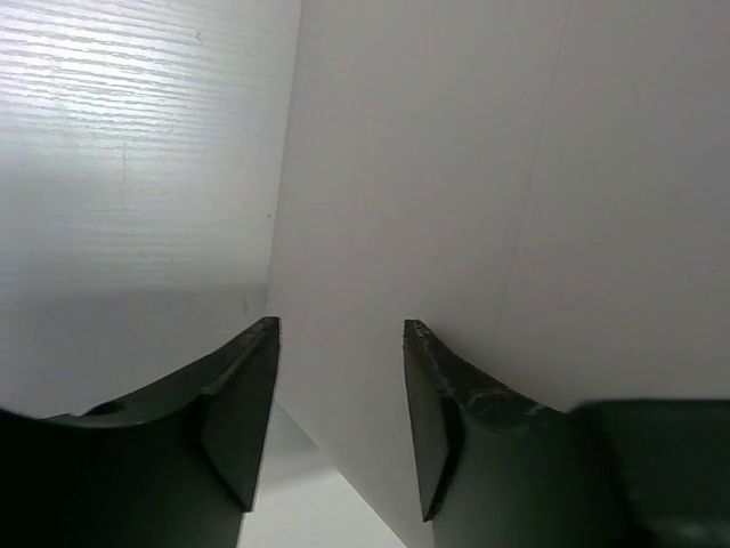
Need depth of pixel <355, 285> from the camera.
179 mm or so.
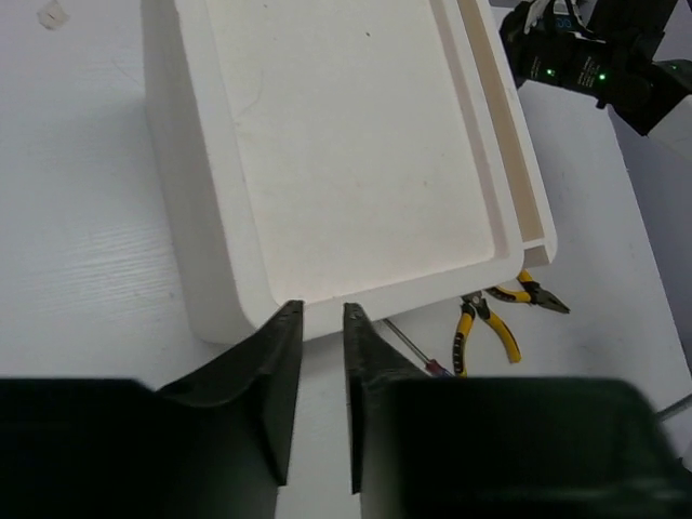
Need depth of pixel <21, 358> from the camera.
366 mm or so.
